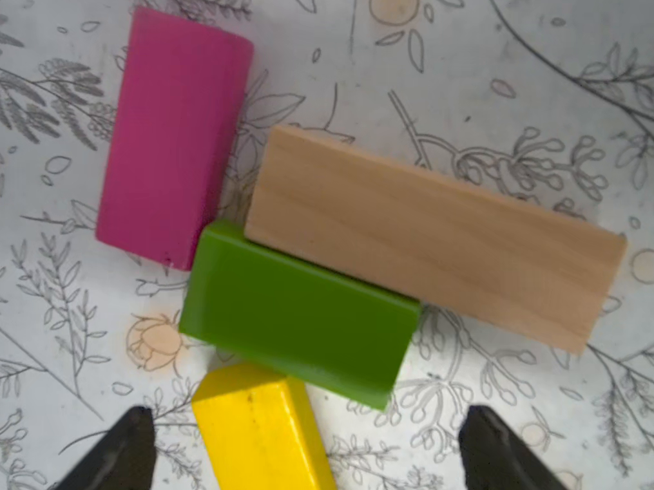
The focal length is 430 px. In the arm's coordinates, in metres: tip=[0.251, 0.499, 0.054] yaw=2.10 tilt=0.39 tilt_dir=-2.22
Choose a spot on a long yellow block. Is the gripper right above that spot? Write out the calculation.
Long yellow block: at (274, 465)
Spot straight below the gripper: (324, 374)
Gap right in the picture ≈ -0.014 m
Gap up in the picture ≈ -0.026 m
Picture right, in the arm's axes = (cos(yaw), sin(yaw)) = (cos(2.10), sin(2.10)) = (-0.505, 0.863)
Picture up, in the arm's axes = (-sin(yaw), cos(yaw)) = (-0.863, -0.505)
Move = gap right × picture right + gap up × picture up = -0.014 × (-0.505, 0.863) + (-0.026) × (-0.863, -0.505) = (0.030, 0.001) m
Goal = tip + move = (0.251, 0.499) + (0.030, 0.001) = (0.281, 0.500) m
Length of the move = √(0.030² + 0.001²) = 0.030 m
Lined up (within 0.02 m)? 0.030 ≥ 0.02, so no
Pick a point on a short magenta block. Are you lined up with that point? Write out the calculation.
Short magenta block: at (174, 141)
Spot straight below the gripper: (324, 374)
Gap right in the picture ≈ -0.040 m
Gap up in the picture ≈ 0.059 m
Picture right, in the arm's axes = (cos(yaw), sin(yaw)) = (cos(2.10), sin(2.10)) = (-0.505, 0.863)
Picture up, in the arm's axes = (-sin(yaw), cos(yaw)) = (-0.863, -0.505)
Move = gap right × picture right + gap up × picture up = -0.040 × (-0.505, 0.863) + 0.059 × (-0.863, -0.505) = (-0.031, -0.064) m
Goal = tip + move = (0.251, 0.499) + (-0.031, -0.064) = (0.220, 0.435) m
Length of the move = √((-0.031)² + (-0.064)²) = 0.071 m
Lined up (within 0.02 m)? 0.071 ≥ 0.02, so no
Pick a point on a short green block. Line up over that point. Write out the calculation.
Short green block: at (298, 316)
Spot straight below the gripper: (324, 374)
Gap right in the picture ≈ -0.008 m
Gap up in the picture ≈ 0.015 m
Picture right, in the arm's axes = (cos(yaw), sin(yaw)) = (cos(2.10), sin(2.10)) = (-0.505, 0.863)
Picture up, in the arm's axes = (-sin(yaw), cos(yaw)) = (-0.863, -0.505)
Move = gap right × picture right + gap up × picture up = -0.008 × (-0.505, 0.863) + 0.015 × (-0.863, -0.505) = (-0.009, -0.014) m
Goal = tip + move = (0.251, 0.499) + (-0.009, -0.014) = (0.242, 0.485) m
Length of the move = √((-0.009)² + (-0.014)²) = 0.017 m
Lined up before the move (within 0.02 m)? 0.017 < 0.02, so yes
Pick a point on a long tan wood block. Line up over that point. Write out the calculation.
Long tan wood block: at (433, 237)
Spot straight below the gripper: (324, 374)
Gap right in the picture ≈ 0.027 m
Gap up in the picture ≈ 0.036 m
Picture right, in the arm's axes = (cos(yaw), sin(yaw)) = (cos(2.10), sin(2.10)) = (-0.505, 0.863)
Picture up, in the arm's axes = (-sin(yaw), cos(yaw)) = (-0.863, -0.505)
Move = gap right × picture right + gap up × picture up = 0.027 × (-0.505, 0.863) + 0.036 × (-0.863, -0.505) = (-0.045, 0.005) m
Goal = tip + move = (0.251, 0.499) + (-0.045, 0.005) = (0.206, 0.504) m
Length of the move = √((-0.045)² + 0.005²) = 0.045 m
Lined up before the move (within 0.02 m)? 0.045 ≥ 0.02, so no
